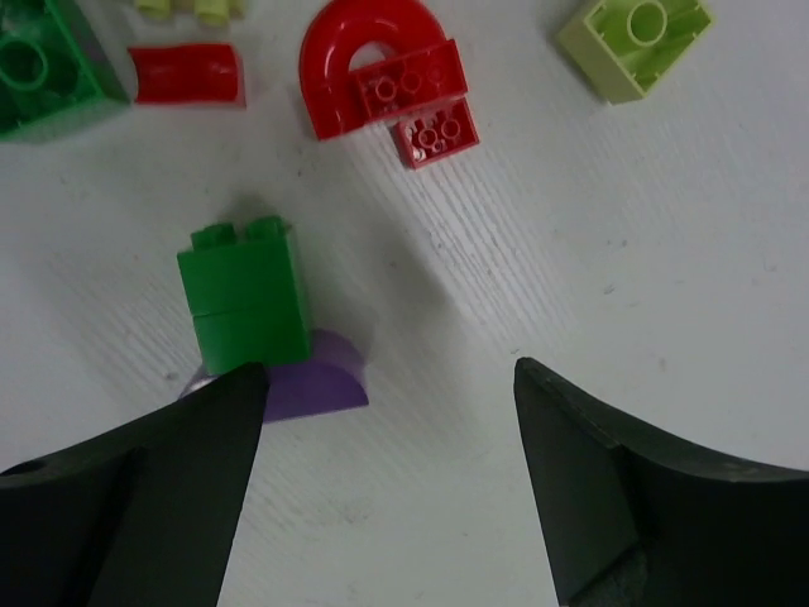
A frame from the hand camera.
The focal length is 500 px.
- Is the green brick at (625, 43)'s center x pixel coordinate less than the dark green lego at (243, 285)'s?
- No
- Rejecting the object shown higher in the frame, which of the green brick at (625, 43) or the dark green lego at (243, 285) would be chosen?
- The dark green lego
- Scanning the gripper right-to-left across the camera view, does it line up with the dark green lego at (243, 285) before or after crossing where it is now?
- After
- If the items were numbered upward starting from the bottom of the picture, which of the dark green lego at (243, 285) or the green brick at (625, 43) gets the larger number?
- The green brick
